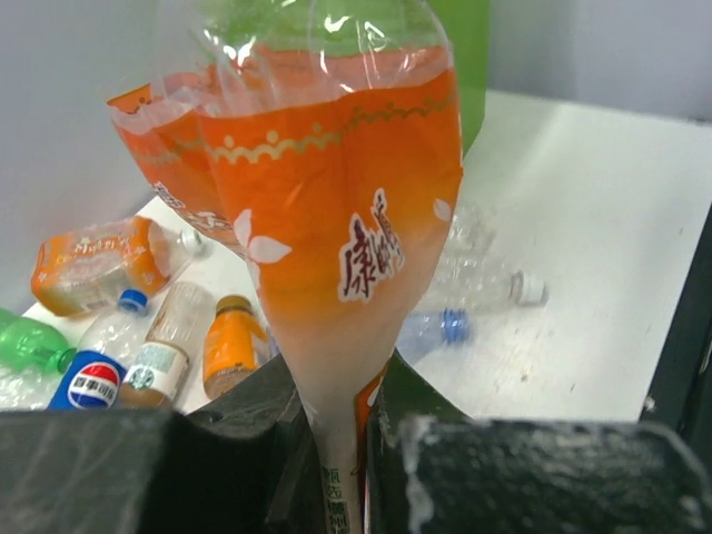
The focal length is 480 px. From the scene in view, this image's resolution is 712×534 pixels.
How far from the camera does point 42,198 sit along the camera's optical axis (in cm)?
62.5

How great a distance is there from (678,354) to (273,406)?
46.9 cm

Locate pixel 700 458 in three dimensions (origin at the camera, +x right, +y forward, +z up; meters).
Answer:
(0.274, 0.371, -0.153)

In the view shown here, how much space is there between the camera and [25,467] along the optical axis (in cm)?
3.2

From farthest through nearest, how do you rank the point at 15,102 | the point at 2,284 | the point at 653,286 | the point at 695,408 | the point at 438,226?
the point at 2,284 → the point at 15,102 → the point at 653,286 → the point at 695,408 → the point at 438,226

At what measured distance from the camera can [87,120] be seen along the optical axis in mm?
639

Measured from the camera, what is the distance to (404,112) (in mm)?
67

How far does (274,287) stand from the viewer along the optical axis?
66mm

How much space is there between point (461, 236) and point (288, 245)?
517mm

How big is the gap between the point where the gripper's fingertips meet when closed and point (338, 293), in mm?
84

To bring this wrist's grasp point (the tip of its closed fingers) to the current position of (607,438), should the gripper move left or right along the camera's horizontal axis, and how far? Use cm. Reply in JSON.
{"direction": "right", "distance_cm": 1.9}

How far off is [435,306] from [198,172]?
0.43 metres

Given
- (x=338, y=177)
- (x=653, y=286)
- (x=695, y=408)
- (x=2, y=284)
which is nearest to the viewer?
(x=338, y=177)

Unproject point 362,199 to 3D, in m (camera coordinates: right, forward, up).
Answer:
(0.001, 0.066, 0.009)

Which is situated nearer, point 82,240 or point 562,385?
point 562,385

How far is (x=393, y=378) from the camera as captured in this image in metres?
0.09

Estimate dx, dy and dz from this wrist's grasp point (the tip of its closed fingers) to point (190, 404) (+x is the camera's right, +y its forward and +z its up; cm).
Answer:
(-17.0, 35.1, -12.4)

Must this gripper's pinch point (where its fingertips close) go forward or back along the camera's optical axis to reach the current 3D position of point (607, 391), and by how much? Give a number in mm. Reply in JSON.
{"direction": "forward", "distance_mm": 271}

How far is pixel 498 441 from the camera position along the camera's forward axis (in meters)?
0.03

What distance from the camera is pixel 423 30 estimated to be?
70 mm

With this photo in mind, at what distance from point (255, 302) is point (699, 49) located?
2.099ft

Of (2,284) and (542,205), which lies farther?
(2,284)

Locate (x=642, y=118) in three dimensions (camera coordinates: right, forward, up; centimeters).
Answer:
(38.5, 63.5, 19.9)

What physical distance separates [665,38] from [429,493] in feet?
2.53

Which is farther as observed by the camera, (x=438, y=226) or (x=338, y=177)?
(x=438, y=226)

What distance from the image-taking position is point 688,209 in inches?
20.68

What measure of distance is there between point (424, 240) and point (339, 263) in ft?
0.07
